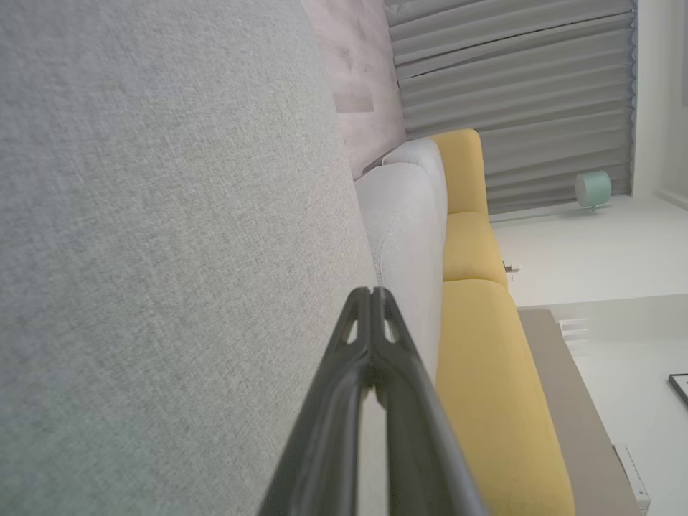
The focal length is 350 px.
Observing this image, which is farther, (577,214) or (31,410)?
(577,214)

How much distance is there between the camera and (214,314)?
163 millimetres

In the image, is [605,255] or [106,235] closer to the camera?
[106,235]

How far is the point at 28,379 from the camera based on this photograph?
0.323 ft

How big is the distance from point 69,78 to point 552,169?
383.9 cm

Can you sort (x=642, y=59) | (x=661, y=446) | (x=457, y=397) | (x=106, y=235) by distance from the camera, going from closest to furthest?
(x=106, y=235) → (x=457, y=397) → (x=661, y=446) → (x=642, y=59)

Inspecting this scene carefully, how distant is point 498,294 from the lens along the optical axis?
1.530m

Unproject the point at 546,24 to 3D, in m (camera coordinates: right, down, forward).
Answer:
(1.691, -1.968, 2.829)

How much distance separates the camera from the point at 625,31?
106.11 inches

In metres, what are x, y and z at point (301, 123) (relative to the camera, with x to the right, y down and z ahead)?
(-0.033, -0.106, 0.283)

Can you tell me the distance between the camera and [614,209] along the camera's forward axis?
2.905 metres

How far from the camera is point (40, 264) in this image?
0.344ft

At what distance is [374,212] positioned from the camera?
2.723 feet

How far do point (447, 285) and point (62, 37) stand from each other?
1.690 meters

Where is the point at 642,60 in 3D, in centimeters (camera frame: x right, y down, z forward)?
(246.1, -164.3, 268.7)

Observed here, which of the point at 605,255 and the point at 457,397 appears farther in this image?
the point at 605,255

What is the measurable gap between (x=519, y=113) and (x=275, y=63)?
3.528 meters

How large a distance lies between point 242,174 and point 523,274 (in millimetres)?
2390

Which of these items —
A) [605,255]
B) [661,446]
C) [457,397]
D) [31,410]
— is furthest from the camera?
[605,255]

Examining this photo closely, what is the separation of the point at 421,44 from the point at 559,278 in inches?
93.53

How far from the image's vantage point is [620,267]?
1.998m

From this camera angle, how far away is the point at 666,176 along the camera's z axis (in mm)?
2901

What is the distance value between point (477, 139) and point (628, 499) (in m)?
2.399
